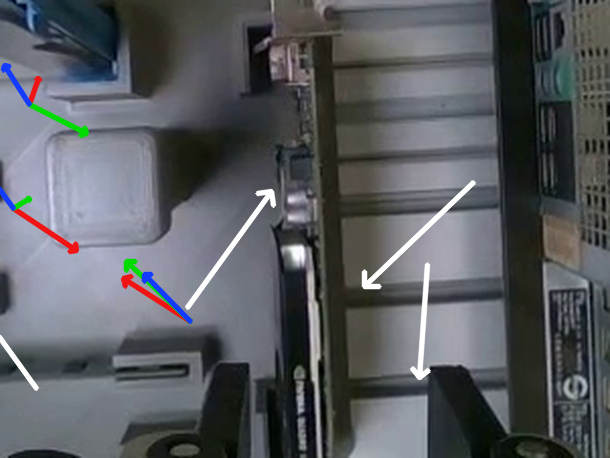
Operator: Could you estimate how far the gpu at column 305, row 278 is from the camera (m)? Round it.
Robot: approximately 0.27 m
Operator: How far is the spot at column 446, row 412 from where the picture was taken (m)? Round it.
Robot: approximately 0.14 m
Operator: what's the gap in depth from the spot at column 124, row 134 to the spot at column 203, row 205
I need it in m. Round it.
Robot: approximately 0.14 m
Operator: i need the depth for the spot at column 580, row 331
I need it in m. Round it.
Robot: approximately 0.33 m
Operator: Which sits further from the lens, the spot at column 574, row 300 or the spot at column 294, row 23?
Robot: the spot at column 574, row 300
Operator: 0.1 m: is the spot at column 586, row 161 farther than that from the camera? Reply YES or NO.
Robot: YES
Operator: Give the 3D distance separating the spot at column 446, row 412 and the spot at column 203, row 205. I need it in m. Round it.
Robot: approximately 0.21 m
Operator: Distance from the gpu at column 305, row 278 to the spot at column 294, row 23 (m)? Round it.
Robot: approximately 0.09 m
